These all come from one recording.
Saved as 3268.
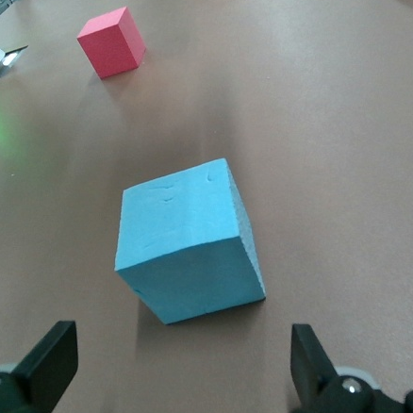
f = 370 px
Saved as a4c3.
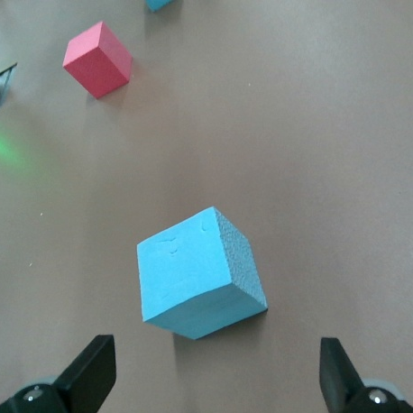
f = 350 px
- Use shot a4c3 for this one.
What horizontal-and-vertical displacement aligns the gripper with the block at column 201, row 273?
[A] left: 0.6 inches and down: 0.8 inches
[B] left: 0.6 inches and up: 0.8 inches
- B
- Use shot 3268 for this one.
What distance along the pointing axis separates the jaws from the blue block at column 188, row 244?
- 0.4 inches
